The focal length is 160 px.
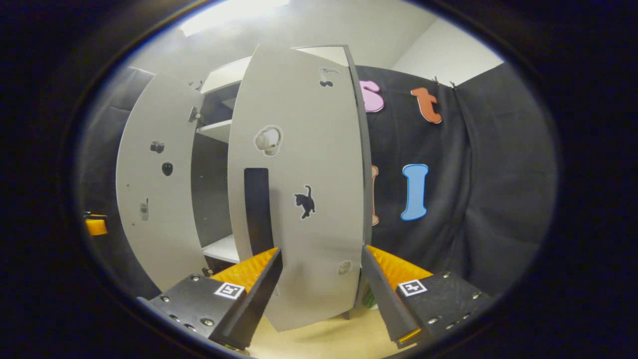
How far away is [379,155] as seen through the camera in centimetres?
70.0

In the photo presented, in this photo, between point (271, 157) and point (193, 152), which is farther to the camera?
point (193, 152)

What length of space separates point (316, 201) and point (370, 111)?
0.650m

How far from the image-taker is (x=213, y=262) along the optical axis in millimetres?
401

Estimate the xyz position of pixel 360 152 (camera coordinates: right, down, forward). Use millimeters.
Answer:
(88, -77, 335)

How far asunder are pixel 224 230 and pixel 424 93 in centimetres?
133.3

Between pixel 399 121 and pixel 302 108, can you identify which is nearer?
pixel 302 108

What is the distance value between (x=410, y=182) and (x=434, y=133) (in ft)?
1.193

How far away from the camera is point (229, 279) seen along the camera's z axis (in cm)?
8.0

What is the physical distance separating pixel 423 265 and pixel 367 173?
896mm

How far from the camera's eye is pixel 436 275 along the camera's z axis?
0.066 metres

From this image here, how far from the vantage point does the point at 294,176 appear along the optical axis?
10.21 inches

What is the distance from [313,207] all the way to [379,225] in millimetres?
565

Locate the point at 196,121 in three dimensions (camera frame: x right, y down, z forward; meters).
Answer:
(-0.389, -0.220, 0.359)

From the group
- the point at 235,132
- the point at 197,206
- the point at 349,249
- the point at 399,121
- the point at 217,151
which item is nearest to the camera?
the point at 235,132

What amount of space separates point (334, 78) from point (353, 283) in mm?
580

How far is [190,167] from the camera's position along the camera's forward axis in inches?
14.20

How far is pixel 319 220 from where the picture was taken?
0.285 meters

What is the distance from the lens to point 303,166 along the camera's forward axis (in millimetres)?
267

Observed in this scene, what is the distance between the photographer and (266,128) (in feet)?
0.749

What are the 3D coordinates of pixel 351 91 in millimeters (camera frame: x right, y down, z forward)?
(78, -254, 329)

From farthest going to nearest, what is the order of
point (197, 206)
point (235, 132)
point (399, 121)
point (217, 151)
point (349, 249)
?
point (399, 121), point (217, 151), point (197, 206), point (349, 249), point (235, 132)

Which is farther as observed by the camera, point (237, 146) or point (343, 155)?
point (343, 155)
